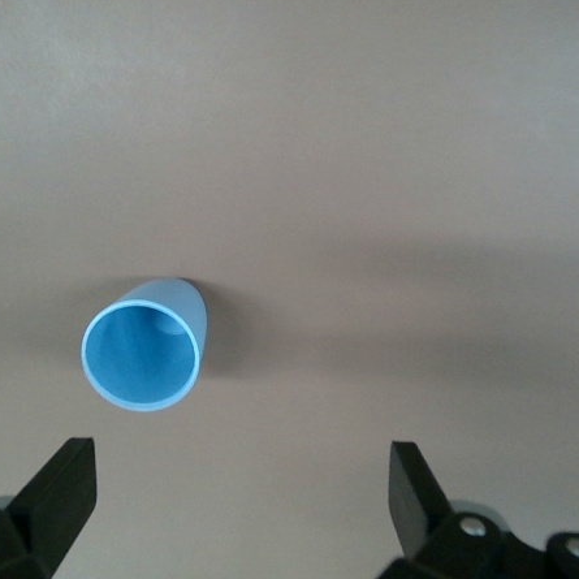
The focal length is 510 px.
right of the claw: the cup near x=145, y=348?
No
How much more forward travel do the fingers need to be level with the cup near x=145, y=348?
The cup near x=145, y=348 is 23.8 centimetres ahead.
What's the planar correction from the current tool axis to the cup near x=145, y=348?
Move 9.5 centimetres left and 3.1 centimetres down.
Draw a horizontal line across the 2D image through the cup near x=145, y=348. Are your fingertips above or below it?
The fingertips appear below the cup near x=145, y=348 in the 2D image.
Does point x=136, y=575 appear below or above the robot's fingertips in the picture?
In the picture, point x=136, y=575 is below the robot's fingertips.
